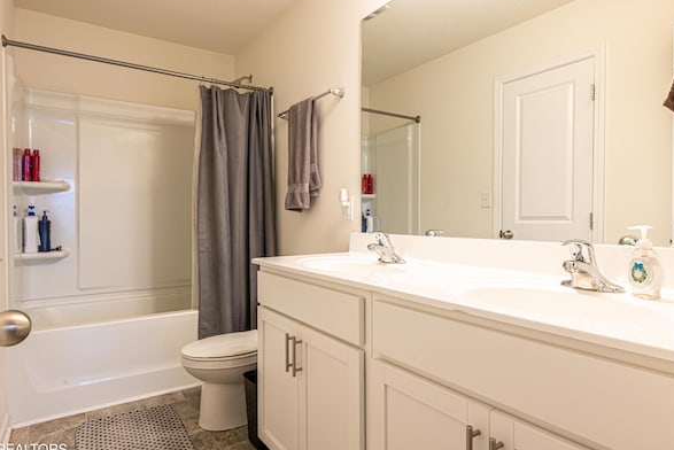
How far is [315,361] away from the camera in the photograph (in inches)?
52.3

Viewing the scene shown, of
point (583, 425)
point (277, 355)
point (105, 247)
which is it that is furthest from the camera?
point (105, 247)

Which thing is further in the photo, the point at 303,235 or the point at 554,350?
the point at 303,235

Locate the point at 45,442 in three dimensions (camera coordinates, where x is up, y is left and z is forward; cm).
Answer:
(-102, 136, 184)

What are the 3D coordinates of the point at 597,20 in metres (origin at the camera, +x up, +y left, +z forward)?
(0.58, -0.74, 1.14)

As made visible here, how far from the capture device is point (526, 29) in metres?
1.33

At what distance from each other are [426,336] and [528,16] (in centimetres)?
111

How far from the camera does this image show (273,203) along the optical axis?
265cm

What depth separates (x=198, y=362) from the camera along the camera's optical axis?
6.14 ft

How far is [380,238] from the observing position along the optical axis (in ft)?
5.65

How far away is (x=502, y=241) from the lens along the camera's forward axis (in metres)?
1.36

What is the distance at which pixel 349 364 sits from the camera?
1.17m

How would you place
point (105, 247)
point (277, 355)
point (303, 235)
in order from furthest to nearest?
point (105, 247) > point (303, 235) > point (277, 355)

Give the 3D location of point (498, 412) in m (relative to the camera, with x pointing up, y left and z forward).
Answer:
(-0.37, -0.32, 0.78)

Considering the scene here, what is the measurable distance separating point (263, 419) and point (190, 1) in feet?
7.86

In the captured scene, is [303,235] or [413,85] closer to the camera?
[413,85]

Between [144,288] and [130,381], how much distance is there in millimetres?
853

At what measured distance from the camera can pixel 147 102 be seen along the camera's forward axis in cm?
299

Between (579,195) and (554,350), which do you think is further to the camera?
(579,195)

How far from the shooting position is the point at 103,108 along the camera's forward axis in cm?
276

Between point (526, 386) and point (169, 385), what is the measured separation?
2.24 m

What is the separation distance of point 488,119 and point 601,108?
14.7 inches

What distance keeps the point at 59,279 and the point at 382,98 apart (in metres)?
2.43
